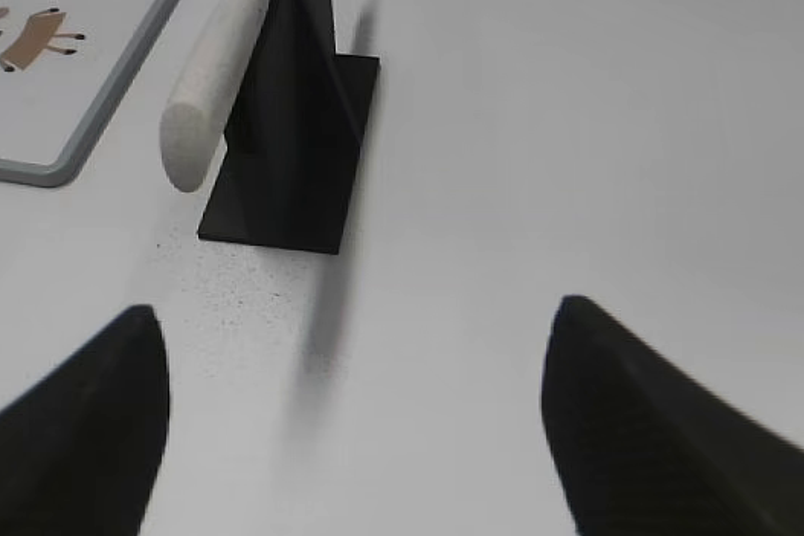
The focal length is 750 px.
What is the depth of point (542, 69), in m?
0.485
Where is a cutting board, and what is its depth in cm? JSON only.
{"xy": [6, 93], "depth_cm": 47.3}
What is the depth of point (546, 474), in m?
0.324
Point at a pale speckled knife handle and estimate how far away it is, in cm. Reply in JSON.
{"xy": [206, 87], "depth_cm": 26.4}
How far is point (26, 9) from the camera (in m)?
0.526
